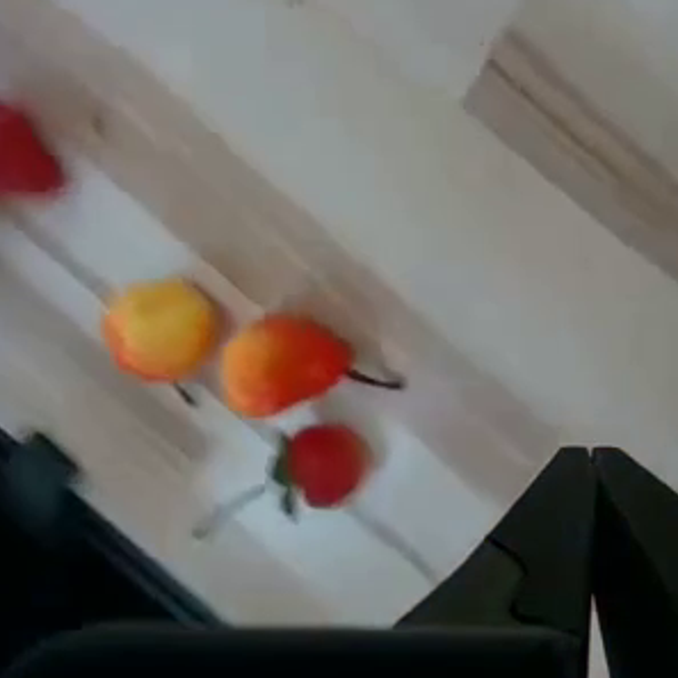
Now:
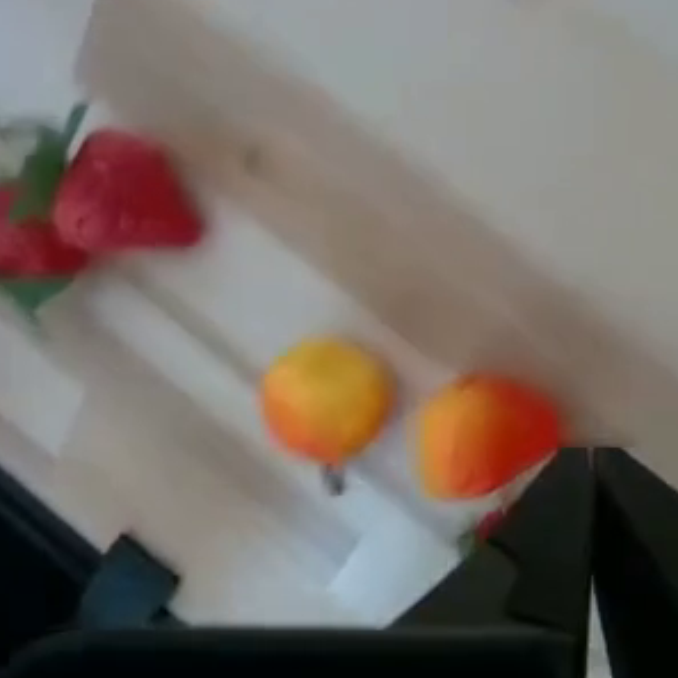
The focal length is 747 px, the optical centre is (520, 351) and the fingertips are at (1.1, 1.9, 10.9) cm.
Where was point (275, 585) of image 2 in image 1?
[150, 476]
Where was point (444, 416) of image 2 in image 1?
[240, 350]
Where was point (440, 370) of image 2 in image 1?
[254, 306]
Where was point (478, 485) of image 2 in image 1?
[269, 406]
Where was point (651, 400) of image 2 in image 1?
[416, 344]
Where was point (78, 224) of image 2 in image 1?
out of view
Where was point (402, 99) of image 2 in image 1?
[210, 81]
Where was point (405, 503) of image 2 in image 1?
[239, 416]
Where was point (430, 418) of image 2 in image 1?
[235, 352]
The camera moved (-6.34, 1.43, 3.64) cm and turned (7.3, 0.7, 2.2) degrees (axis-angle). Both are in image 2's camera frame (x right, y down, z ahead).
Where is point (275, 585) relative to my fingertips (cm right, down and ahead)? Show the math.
Same point in image 1: (150, 476)
Lens distortion: small
With the camera's turn undone = (150, 476) rotated by (-7.3, -0.7, -2.2) degrees = (134, 593)
Disparity in x = 134 - 275 = -141 px
Pixels from centre = 134 - 520 = -386 px
Depth = (focal length * move right - pixels from centre * move ahead) / disparity = (747 * (-6.34) - (-386) * 3.64) / (-141) = (-4735.98 - (-1405.04)) / (-141) = -3330.94 / (-141) = 23.6 cm
Right of the camera = (x - centre x) * depth / focal length = (275 - 520) * 23.6 / 747 = -7.7 cm
Down from the camera = (y - centre y) * depth / focal length = (585 - 351) * 23.6 / 747 = 7.4 cm
Offset = (right, down, depth) - fingertips = (-7.7, 7.4, 23.6) - (1.1, 1.9, 10.9) = (-8.8, 5.5, 12.7) cm
Is that point where the fingertips would close? no
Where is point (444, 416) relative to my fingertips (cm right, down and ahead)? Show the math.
Same point in image 1: (240, 350)
Lens distortion: small
With the camera's turn undone = (240, 350) rotated by (-7.3, -0.7, -2.2) degrees = (229, 457)
Disparity in x = 229 - 444 = -215 px
Pixels from centre = 229 - 520 = -291 px
Depth = (focal length * move right - pixels from centre * move ahead) / disparity = (747 * (-6.34) - (-291) * 3.64) / (-215) = (-4735.98 - (-1059.24)) / (-215) = -3676.74 / (-215) = 17.1 cm
Right of the camera = (x - centre x) * depth / focal length = (444 - 520) * 17.1 / 747 = -1.7 cm
Down from the camera = (y - centre y) * depth / focal length = (416 - 351) * 17.1 / 747 = 1.5 cm
Offset = (right, down, depth) - fingertips = (-1.7, 1.5, 17.1) - (1.1, 1.9, 10.9) = (-2.8, -0.4, 6.2) cm
Is that point where the fingertips would close? no
